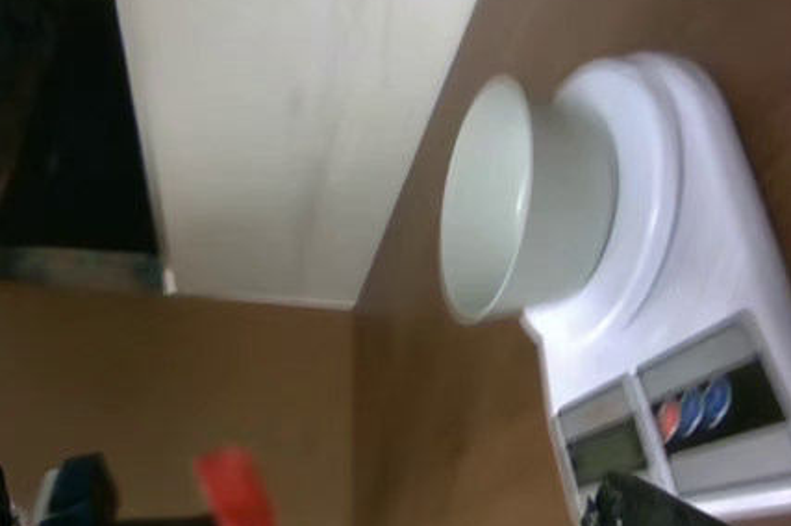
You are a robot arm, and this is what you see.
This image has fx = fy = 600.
1. How much more must the gripper move forward for its fingers to be level with the scale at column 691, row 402? Answer in metres. Digits only.
0.123
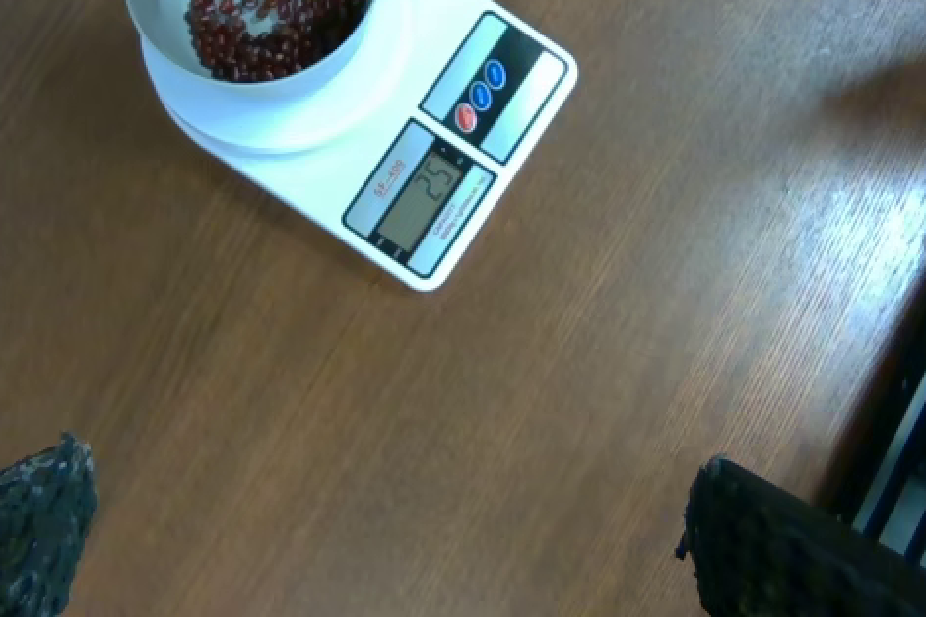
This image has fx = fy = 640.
2. How much more must the gripper move forward for its fingers to be level with the display at column 436, row 176? Answer in metres. Digits only.
0.252
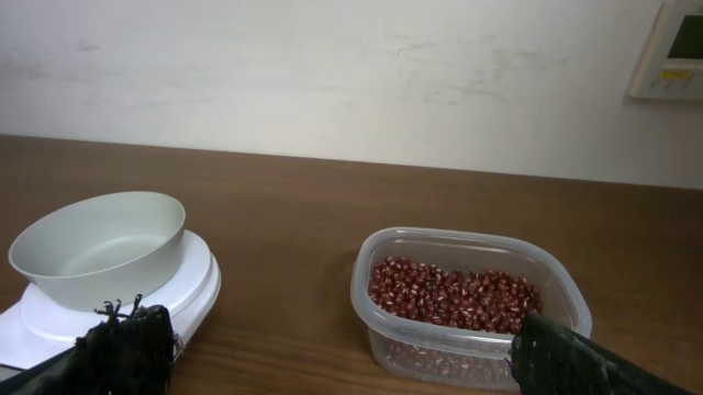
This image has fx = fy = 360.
3. How much more must the gripper move forward for its fingers to be level with the scale at column 42, row 327? Answer in metres. Digits only.
0.125
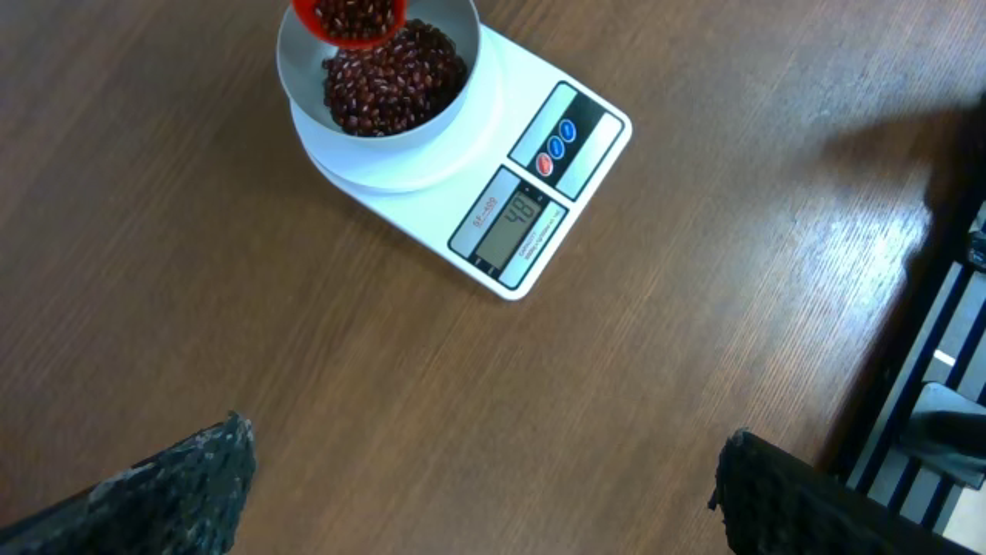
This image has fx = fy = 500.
4. How much more must the gripper move forward for its fingers to be level with the display at column 518, row 216? Answer in metres. Digits only.
0.251
